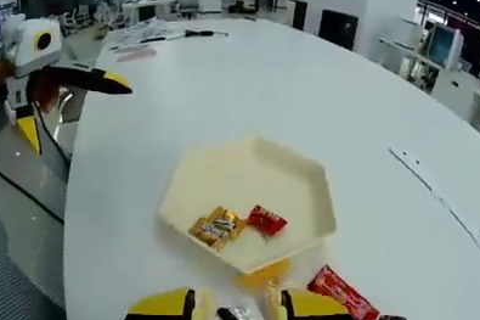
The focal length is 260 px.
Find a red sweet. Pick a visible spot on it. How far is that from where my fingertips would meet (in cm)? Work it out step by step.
Where the fingertips would meet: at (261, 284), depth ~ 12.8 cm
Red sweet: at (264, 220), depth ~ 29.8 cm
Ahead = object depth - fingertip depth = 29.8 - 12.8 = 17.0 cm
Right of the fingertips ~ 1.7 cm
Down from the fingertips ~ -0.8 cm
Straight-line distance = sqrt(ahead**2 + right**2 + down**2) = sqrt(17.0**2 + 1.7**2 + (-0.8)**2) = 17.1 cm
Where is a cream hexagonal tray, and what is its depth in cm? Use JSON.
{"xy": [240, 175], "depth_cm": 36.7}
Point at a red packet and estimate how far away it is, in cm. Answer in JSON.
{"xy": [329, 285], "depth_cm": 23.8}
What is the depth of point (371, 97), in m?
0.659
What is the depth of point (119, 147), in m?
0.406
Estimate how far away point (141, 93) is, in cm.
57.3
